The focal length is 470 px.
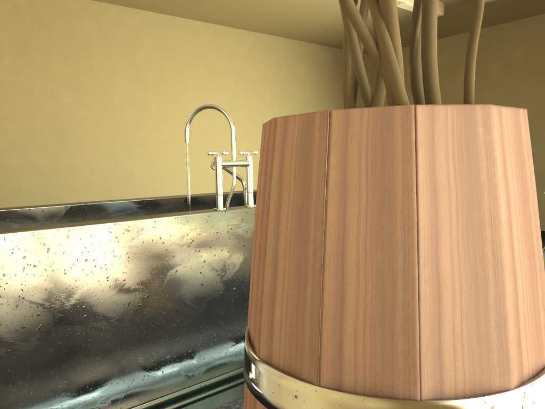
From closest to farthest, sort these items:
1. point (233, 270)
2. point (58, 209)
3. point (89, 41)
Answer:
point (233, 270) → point (58, 209) → point (89, 41)

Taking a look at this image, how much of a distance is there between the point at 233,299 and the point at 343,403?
1.81 meters

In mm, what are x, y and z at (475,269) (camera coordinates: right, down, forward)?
(111, 39, 257)

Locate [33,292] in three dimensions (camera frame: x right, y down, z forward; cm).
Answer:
(-77, 31, 152)

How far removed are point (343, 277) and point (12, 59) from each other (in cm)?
503

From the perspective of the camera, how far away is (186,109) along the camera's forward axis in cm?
561

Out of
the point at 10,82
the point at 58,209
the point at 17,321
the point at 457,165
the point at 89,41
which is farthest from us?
the point at 89,41

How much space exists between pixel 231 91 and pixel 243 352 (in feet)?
14.6

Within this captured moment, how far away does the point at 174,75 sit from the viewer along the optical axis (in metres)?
5.50

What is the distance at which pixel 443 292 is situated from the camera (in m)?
0.25

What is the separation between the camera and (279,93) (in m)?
6.52

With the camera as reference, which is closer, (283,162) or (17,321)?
(283,162)

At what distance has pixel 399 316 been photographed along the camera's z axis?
0.25m

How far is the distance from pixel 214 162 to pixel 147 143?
11.0ft

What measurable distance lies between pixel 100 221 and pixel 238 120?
4.56 meters

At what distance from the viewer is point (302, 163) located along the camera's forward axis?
0.93 ft

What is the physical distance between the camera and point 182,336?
1.88 metres

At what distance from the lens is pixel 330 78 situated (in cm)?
716

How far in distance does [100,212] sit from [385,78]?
8.37ft

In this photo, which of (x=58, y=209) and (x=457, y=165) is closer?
(x=457, y=165)

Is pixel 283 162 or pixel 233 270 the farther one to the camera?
pixel 233 270

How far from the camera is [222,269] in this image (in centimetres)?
199

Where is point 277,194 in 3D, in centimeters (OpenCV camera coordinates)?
(0, 0, 30)
